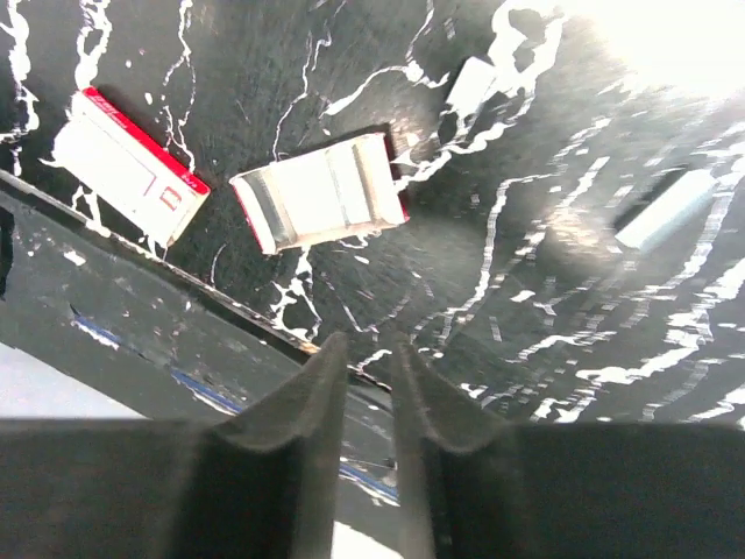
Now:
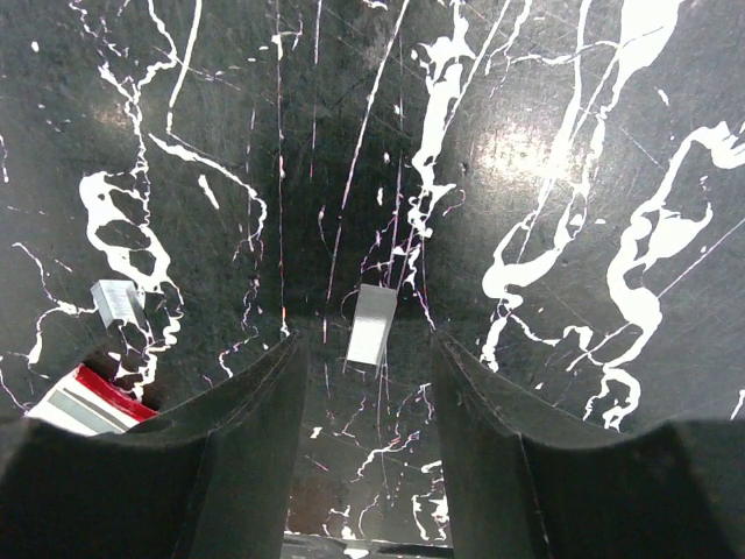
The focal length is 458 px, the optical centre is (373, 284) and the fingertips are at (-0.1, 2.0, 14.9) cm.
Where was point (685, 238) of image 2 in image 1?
out of view
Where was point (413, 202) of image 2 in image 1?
out of view
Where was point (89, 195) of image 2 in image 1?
out of view
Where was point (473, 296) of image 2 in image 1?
out of view
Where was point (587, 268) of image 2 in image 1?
out of view
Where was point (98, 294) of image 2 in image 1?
[455, 70]
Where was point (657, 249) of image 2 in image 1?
out of view
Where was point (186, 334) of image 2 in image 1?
[496, 146]
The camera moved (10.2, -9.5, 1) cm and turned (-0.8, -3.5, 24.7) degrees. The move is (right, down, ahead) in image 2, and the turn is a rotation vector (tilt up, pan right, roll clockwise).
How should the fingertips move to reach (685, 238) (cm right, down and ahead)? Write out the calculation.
In image 1: out of view, so can't triangulate
Estimated depth ≈ 14.0 cm
Right of the camera ≈ 9.7 cm
Down from the camera ≈ -1.4 cm
From the fingertips = (right, down, depth) - fingertips = (9.7, -1.4, 14.0) - (-0.1, 2.0, 14.9) = (9.8, -3.4, -0.9) cm
Between the fingers? no
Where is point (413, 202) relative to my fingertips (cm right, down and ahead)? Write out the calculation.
In image 1: out of view, so can't triangulate
Estimated depth ≈ 13.7 cm
Right of the camera = (x - centre x) * depth / focal length = (413 - 373) * 13.7 / 458 = 1.2 cm
Down from the camera = (y - centre y) * depth / focal length = (202 - 284) * 13.7 / 458 = -2.5 cm
From the fingertips = (right, down, depth) - fingertips = (1.2, -2.5, 13.7) - (-0.1, 2.0, 14.9) = (1.3, -4.5, -1.2) cm
Between the fingers? no
